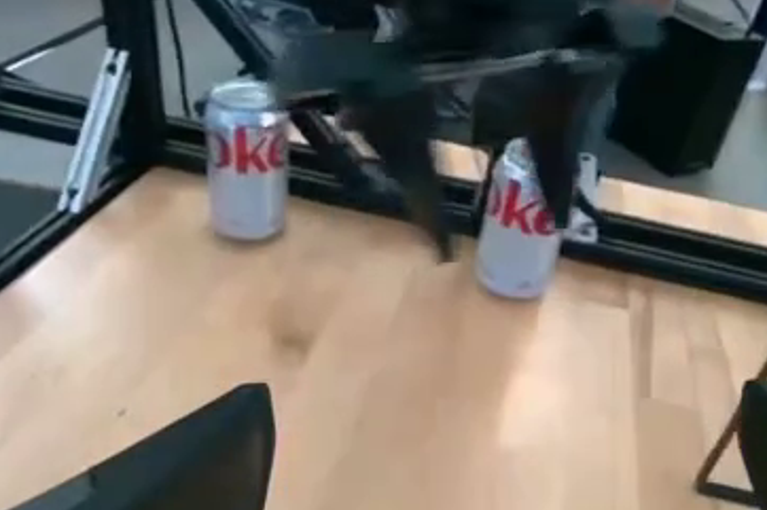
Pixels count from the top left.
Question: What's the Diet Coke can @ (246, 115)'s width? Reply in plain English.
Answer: Close to 6.1 cm.

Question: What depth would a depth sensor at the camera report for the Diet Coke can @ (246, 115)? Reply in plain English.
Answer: Roughly 52.3 cm.

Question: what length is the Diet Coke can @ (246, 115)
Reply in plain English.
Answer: I'd guess 13.0 cm.

